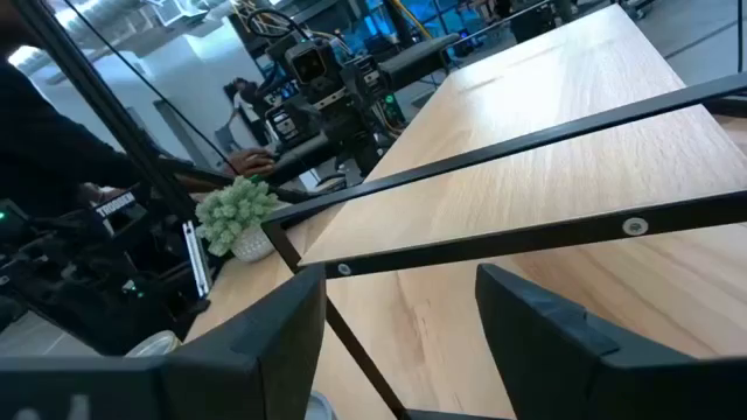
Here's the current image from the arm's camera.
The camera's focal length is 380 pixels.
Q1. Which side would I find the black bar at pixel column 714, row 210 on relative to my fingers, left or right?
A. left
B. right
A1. B

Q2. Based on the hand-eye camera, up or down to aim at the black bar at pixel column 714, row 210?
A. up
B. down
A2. A

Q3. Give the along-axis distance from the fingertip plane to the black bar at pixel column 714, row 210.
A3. 0.6 inches

